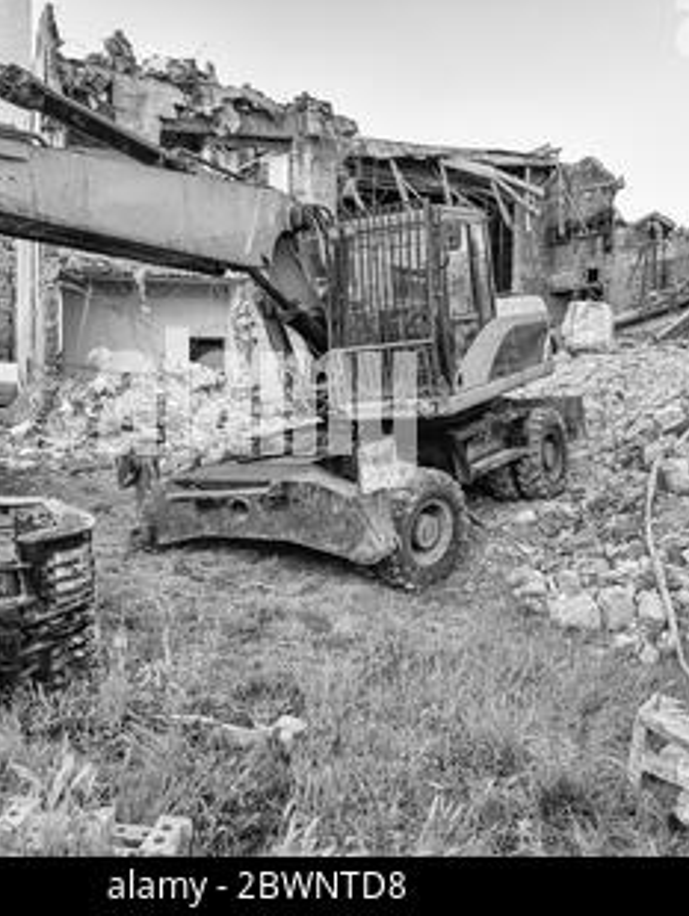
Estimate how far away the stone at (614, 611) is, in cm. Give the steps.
Endpoints: (616, 586), (616, 630)
Real size ≈ 27.0 cm
Size in pixels = 630 - 586 = 44 px
Focal length ≈ 820 px
Distance from the camera = focal length * real size / size in pixels = 820 * 27.0 / 44 = 503.2 cm
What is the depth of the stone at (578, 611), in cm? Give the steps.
Endpoints: (547, 611), (601, 611)
Real size ≈ 32.8 cm
Size in pixels = 601 - 547 = 54 px
Distance from the camera = focal length * real size / size in pixels = 820 * 32.8 / 54 = 498.1 cm
